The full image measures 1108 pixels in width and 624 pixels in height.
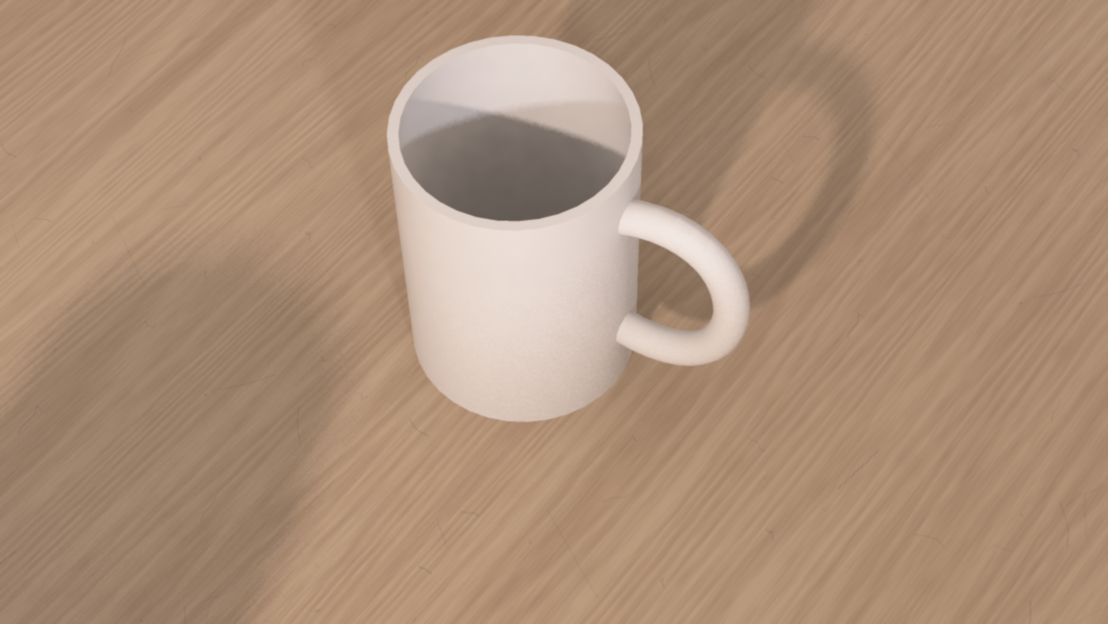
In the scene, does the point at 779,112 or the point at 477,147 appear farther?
the point at 779,112

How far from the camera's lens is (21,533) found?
0.542 metres

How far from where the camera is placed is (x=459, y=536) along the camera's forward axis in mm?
539

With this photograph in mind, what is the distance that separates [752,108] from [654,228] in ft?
0.461

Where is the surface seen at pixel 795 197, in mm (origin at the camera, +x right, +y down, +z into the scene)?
(76, -36, 607)

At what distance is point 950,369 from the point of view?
22.40 inches

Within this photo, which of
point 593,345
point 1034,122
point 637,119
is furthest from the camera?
point 1034,122

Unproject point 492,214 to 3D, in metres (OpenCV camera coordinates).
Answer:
(-0.019, -0.030, 0.582)

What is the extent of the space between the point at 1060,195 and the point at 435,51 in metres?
0.210

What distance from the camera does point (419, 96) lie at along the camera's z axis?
0.519 m

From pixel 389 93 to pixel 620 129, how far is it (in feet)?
0.440

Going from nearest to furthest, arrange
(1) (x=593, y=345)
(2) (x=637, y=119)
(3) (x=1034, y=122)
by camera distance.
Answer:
1. (2) (x=637, y=119)
2. (1) (x=593, y=345)
3. (3) (x=1034, y=122)

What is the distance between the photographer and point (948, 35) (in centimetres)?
64.6

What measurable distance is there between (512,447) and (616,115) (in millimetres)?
103

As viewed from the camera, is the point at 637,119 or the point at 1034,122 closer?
the point at 637,119

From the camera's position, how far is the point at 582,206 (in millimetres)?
491

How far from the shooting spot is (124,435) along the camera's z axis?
560 millimetres

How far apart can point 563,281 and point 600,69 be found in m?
0.059

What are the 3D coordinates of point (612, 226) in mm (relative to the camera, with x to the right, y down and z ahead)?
(15, -22, 504)

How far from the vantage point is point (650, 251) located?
596 mm

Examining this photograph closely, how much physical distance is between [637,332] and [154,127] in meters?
0.186

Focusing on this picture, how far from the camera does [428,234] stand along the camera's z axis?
502 mm
